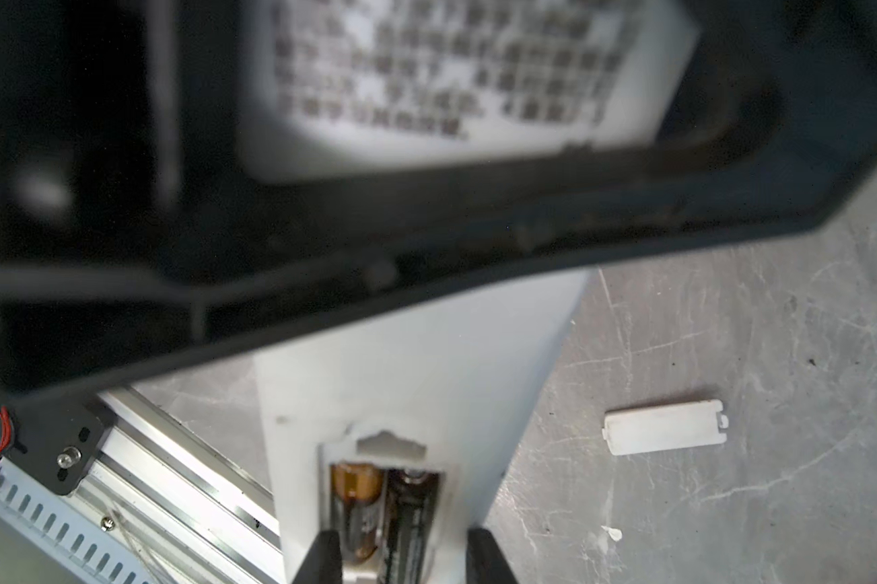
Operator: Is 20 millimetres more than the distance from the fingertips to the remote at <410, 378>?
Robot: no
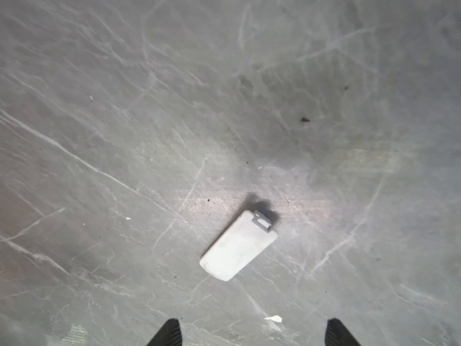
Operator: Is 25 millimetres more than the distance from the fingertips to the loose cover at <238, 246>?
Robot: no
